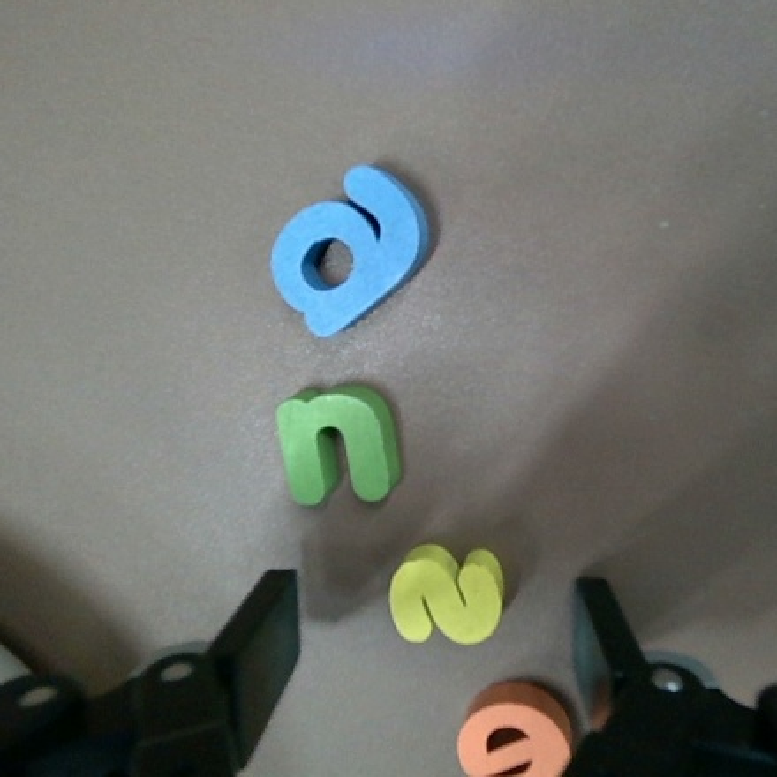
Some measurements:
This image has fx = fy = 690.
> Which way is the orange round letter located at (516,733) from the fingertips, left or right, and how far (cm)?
right 1.8
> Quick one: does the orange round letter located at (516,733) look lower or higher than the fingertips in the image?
lower
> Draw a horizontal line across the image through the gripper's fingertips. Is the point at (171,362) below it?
no
